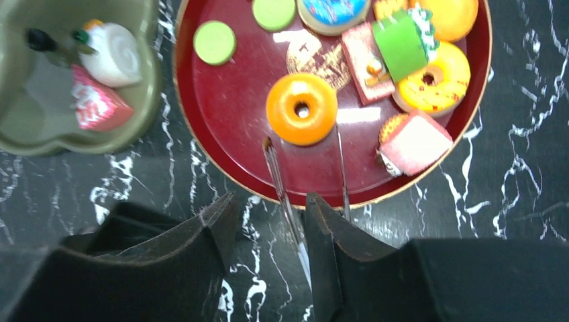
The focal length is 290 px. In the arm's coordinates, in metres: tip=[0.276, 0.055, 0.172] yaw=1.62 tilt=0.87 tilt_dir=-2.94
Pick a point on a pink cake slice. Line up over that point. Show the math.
Pink cake slice: at (417, 143)
Spot straight below the gripper: (302, 177)
Gap right in the image ≈ 0.098 m
Gap up in the image ≈ 0.031 m
Image right, in the arm's axes = (cos(yaw), sin(yaw)) = (cos(1.62), sin(1.62)) = (-0.049, 0.999)
Image up, in the arm's axes = (-sin(yaw), cos(yaw)) = (-0.999, -0.049)
Move = gap right * image right + gap up * image up = 0.098 * (-0.049, 0.999) + 0.031 * (-0.999, -0.049) = (-0.036, 0.096) m
Target = tip + move = (0.276, 0.055) + (-0.036, 0.096) = (0.240, 0.151) m
Distance to move = sqrt((-0.036)^2 + 0.096^2) = 0.103 m
Lined up to begin with (within 0.02 m)? 0.103 >= 0.02, so no
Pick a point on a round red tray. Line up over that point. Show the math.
Round red tray: at (222, 90)
Spot straight below the gripper: (302, 177)
Gap right in the image ≈ -0.086 m
Gap up in the image ≈ 0.095 m
Image right, in the arm's axes = (cos(yaw), sin(yaw)) = (cos(1.62), sin(1.62)) = (-0.049, 0.999)
Image up, in the arm's axes = (-sin(yaw), cos(yaw)) = (-0.999, -0.049)
Move = gap right * image right + gap up * image up = -0.086 * (-0.049, 0.999) + 0.095 * (-0.999, -0.049) = (-0.091, -0.091) m
Target = tip + move = (0.276, 0.055) + (-0.091, -0.091) = (0.185, -0.036) m
Distance to move = sqrt((-0.091)^2 + (-0.091)^2) = 0.129 m
Lined up to begin with (within 0.02 m)? 0.129 >= 0.02, so no
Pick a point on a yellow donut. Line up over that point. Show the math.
Yellow donut: at (435, 96)
Spot straight below the gripper: (302, 177)
Gap right in the image ≈ 0.123 m
Gap up in the image ≈ 0.074 m
Image right, in the arm's axes = (cos(yaw), sin(yaw)) = (cos(1.62), sin(1.62)) = (-0.049, 0.999)
Image up, in the arm's axes = (-sin(yaw), cos(yaw)) = (-0.999, -0.049)
Move = gap right * image right + gap up * image up = 0.123 * (-0.049, 0.999) + 0.074 * (-0.999, -0.049) = (-0.080, 0.119) m
Target = tip + move = (0.276, 0.055) + (-0.080, 0.119) = (0.196, 0.174) m
Distance to move = sqrt((-0.080)^2 + 0.119^2) = 0.143 m
Lined up to begin with (within 0.02 m)? 0.143 >= 0.02, so no
